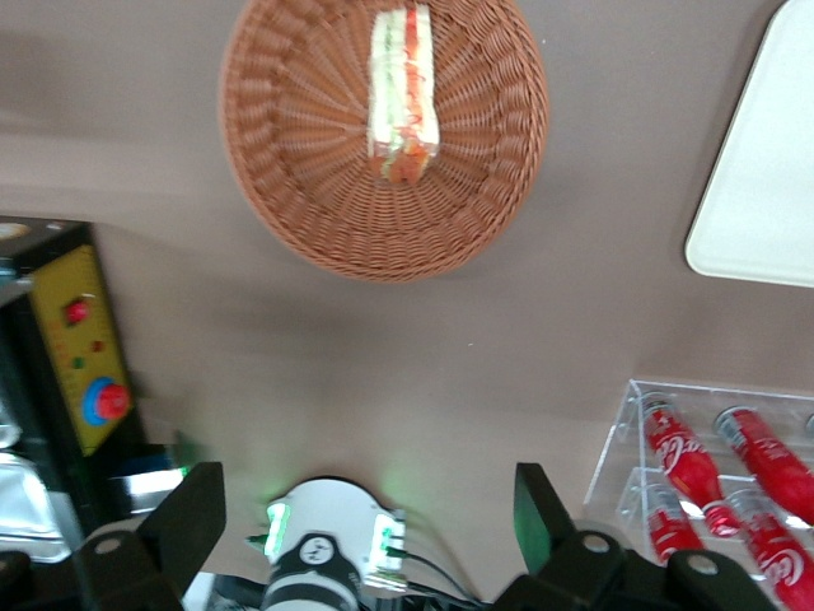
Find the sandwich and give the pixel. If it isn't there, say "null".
403,96
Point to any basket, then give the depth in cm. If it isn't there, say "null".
294,191, 50.6 centimetres
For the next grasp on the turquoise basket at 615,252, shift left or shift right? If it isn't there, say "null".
null
